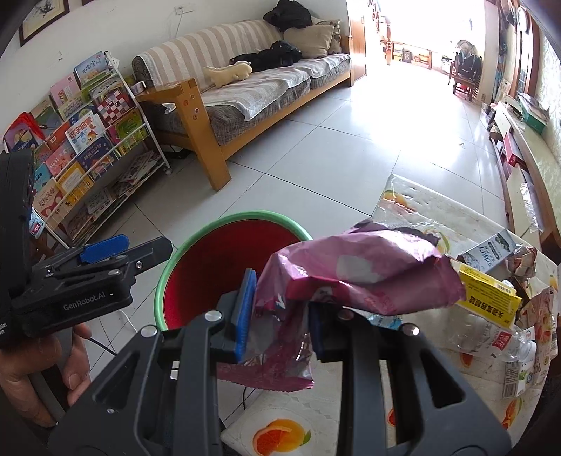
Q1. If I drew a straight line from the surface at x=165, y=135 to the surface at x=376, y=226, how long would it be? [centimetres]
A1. roughly 153.5cm

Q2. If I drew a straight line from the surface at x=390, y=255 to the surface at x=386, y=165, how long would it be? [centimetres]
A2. roughly 117.2cm

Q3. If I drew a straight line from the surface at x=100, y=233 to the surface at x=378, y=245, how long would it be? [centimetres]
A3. roughly 162.0cm

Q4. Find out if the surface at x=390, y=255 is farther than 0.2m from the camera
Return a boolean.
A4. false

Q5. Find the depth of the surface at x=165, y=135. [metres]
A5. roughly 1.257m

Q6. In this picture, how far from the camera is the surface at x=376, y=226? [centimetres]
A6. roughly 10.2cm

